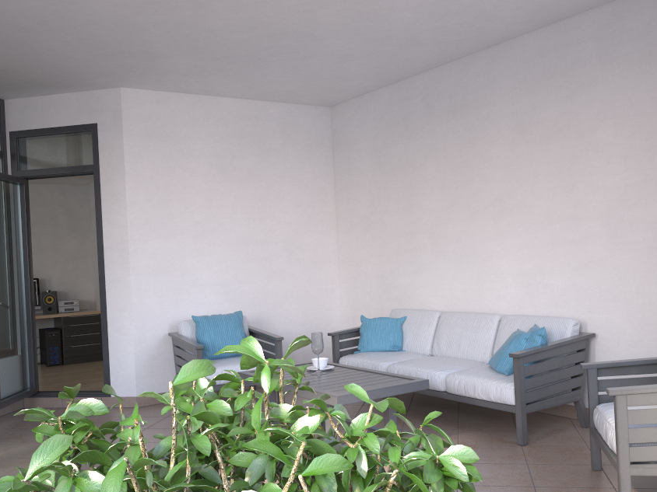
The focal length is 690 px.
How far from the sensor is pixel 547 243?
5.20 metres

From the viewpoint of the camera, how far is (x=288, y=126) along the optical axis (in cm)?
720

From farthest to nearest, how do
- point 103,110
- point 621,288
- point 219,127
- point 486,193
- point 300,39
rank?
point 219,127 > point 103,110 > point 486,193 > point 300,39 > point 621,288

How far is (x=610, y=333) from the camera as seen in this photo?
4.79 m

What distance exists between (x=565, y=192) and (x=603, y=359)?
48.1 inches

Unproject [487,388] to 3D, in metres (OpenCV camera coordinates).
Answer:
(1.07, 0.96, 4.64)

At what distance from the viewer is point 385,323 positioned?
20.3ft

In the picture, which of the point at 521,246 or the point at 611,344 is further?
the point at 521,246

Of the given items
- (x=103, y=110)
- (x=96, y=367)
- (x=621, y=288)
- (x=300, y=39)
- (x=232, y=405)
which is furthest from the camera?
(x=96, y=367)

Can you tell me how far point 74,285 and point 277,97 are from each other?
5425 mm

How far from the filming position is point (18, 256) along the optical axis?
20.5ft

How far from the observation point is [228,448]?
1.02 m

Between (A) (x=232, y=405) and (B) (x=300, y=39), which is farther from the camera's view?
(B) (x=300, y=39)

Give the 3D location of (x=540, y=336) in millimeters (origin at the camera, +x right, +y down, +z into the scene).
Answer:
(1423, 606, 4644)

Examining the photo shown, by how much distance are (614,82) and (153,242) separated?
4.04m

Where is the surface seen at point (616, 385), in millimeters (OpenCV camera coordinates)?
(1613, 782, 3883)

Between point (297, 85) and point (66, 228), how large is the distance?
5649 millimetres

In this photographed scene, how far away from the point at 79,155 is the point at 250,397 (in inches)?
234

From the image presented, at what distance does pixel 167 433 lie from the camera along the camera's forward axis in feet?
17.0

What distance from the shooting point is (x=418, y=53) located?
567 cm

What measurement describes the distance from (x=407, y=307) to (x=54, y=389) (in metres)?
4.32

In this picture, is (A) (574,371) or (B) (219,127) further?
(B) (219,127)

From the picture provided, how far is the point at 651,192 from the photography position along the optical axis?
4523mm
